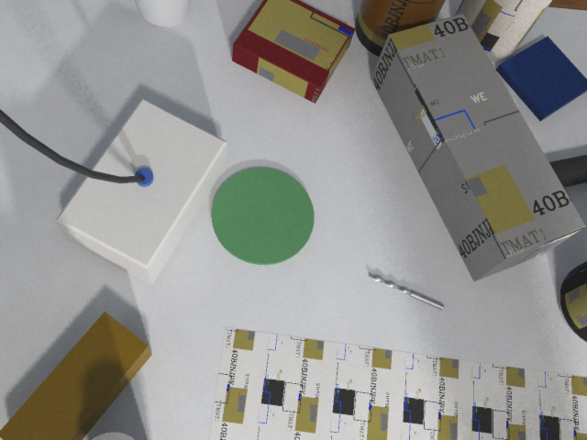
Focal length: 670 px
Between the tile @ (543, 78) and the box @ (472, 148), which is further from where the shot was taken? The tile
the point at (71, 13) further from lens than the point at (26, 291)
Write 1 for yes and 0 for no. 1
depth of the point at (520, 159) 20.9 inches
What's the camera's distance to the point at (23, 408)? 17.7 inches
